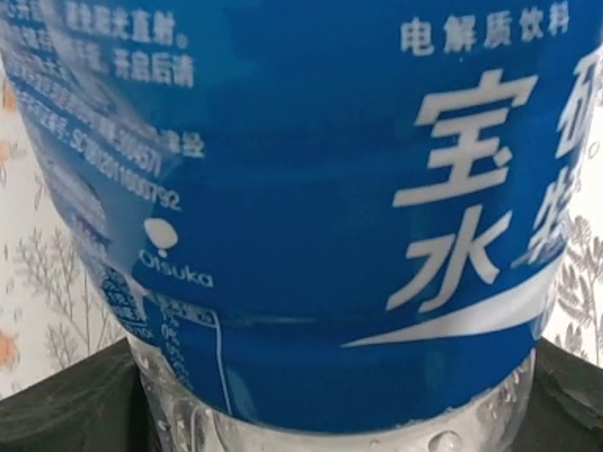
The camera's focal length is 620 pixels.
### Are the camera and point column 69, row 316 separated by more than 50 centimeters?
no

### Are the camera and point column 157, row 231 separated by more than 4 centimeters?
yes

### Are the camera and point column 314, row 421 separated by more than 14 centimeters?
no

### Are the camera and point column 142, row 126 separated by more than 4 centimeters?
yes

### Are the camera and point column 449, row 190 separated by more than 3 centimeters?
yes

### Are the camera and point column 104, row 94 separated by more than 4 centimeters?
yes

